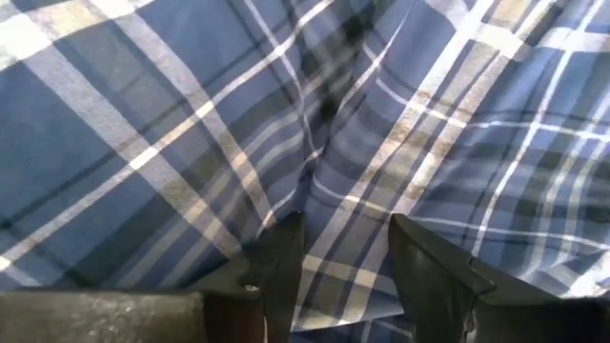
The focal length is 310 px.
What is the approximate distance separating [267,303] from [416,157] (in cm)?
7.0

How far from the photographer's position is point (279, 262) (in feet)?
0.230

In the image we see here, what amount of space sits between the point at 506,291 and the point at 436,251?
1.9 cm

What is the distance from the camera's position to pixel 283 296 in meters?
0.076

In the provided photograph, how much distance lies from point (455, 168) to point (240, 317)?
0.089 meters

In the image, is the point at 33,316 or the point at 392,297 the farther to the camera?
the point at 392,297

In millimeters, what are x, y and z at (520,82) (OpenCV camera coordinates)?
(67, -29, 96)

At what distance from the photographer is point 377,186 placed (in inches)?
4.23

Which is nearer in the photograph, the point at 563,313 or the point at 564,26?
the point at 563,313

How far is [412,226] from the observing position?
0.093 meters

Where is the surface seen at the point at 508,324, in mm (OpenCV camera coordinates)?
(31, 23, 48)

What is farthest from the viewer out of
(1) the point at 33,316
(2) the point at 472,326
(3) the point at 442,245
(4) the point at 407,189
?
(4) the point at 407,189

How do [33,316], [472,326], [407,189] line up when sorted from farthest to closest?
[407,189] > [472,326] > [33,316]

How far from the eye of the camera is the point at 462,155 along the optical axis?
0.346ft

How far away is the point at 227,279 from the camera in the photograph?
61 mm

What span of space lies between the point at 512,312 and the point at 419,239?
3.5cm

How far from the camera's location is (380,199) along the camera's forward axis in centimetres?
10.9

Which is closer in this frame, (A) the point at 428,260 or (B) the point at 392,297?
(A) the point at 428,260

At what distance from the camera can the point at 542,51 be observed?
9.4cm

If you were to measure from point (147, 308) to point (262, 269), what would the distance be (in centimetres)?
3.2

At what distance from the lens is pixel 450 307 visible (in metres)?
0.064

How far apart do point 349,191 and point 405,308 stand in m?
0.040

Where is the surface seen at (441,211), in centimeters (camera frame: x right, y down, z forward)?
(4.7, 1.3, 10.8)
